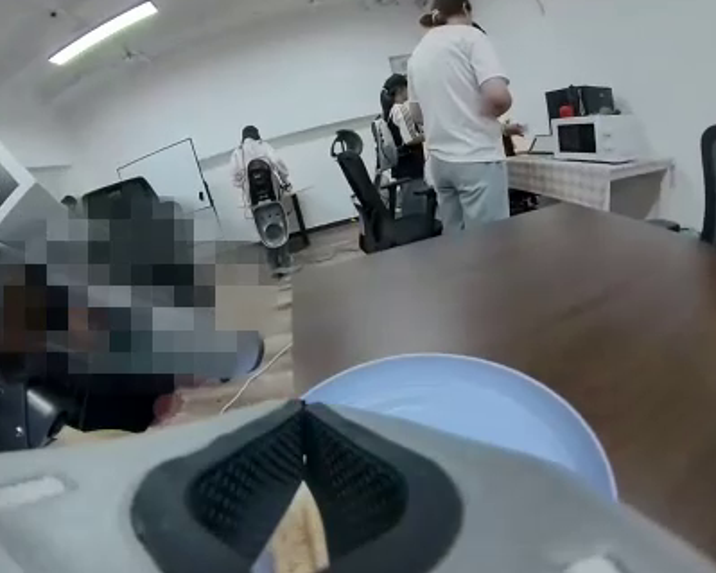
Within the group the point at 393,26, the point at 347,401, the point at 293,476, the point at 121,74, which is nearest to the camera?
the point at 293,476

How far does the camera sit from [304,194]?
12.462 feet

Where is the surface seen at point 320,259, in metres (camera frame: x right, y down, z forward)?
(-0.436, -0.317, 3.159)

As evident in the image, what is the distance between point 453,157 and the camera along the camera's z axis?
112.5 centimetres

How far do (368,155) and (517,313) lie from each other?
411.7cm

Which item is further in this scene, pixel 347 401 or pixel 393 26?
pixel 393 26

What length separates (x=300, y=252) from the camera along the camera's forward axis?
11.577ft

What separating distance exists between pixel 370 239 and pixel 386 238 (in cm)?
16.2

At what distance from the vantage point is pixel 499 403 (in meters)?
0.228

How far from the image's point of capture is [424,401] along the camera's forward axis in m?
0.250

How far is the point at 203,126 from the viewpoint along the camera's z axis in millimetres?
3140

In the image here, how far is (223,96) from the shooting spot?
3.085 meters

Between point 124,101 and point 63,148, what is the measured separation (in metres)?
1.383

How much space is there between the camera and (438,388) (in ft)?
0.834

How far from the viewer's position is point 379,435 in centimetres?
8.3

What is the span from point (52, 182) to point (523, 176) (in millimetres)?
6128

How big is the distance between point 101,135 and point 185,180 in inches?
72.37

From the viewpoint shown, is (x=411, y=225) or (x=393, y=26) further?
(x=393, y=26)

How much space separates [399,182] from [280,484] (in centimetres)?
216.0

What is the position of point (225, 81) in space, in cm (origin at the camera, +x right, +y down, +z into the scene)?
(-180.3, -301.2, 301.9)

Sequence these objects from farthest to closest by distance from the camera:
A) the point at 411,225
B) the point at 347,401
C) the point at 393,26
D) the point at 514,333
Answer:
the point at 393,26 > the point at 411,225 > the point at 514,333 > the point at 347,401

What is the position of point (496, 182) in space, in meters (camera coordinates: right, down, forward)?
(0.595, -0.425, 1.084)
